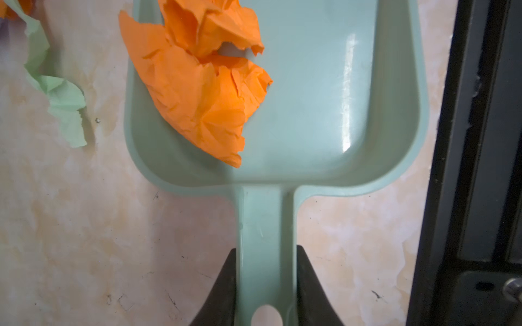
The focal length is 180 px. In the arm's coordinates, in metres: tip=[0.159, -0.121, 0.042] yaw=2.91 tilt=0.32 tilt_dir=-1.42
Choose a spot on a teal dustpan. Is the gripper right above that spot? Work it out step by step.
Teal dustpan: at (310, 113)
Spot straight below the gripper: (261, 261)
Gap right in the picture: about 0.026 m
Gap up in the picture: about 0.071 m
Picture right, in the arm's axes = (cos(yaw), sin(yaw)) = (cos(2.91), sin(2.91)) = (-0.973, 0.230)
Picture up, in the arm's axes = (-sin(yaw), cos(yaw)) = (-0.230, -0.973)
Move = gap right * picture right + gap up * picture up = 0.026 * (-0.973, 0.230) + 0.071 * (-0.230, -0.973) = (-0.042, -0.063) m
New position = tip + move = (0.159, -0.121) + (-0.042, -0.063) = (0.117, -0.184) m
Distance to move = sqrt((-0.042)^2 + (-0.063)^2) = 0.076 m
Lined up (within 0.02 m)? 0.076 >= 0.02, so no
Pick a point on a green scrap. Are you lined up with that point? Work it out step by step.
Green scrap: at (59, 98)
Spot straight below the gripper: (261, 261)
Gap right in the picture: about -0.150 m
Gap up in the picture: about 0.082 m
Picture right, in the arm's axes = (cos(yaw), sin(yaw)) = (cos(2.91), sin(2.91)) = (-0.973, 0.230)
Picture up, in the arm's axes = (-sin(yaw), cos(yaw)) = (-0.230, -0.973)
Move = gap right * picture right + gap up * picture up = -0.150 * (-0.973, 0.230) + 0.082 * (-0.230, -0.973) = (0.127, -0.114) m
New position = tip + move = (0.159, -0.121) + (0.127, -0.114) = (0.286, -0.235) m
Distance to move = sqrt(0.127^2 + (-0.114)^2) = 0.171 m
Lined up (within 0.02 m)? 0.171 >= 0.02, so no
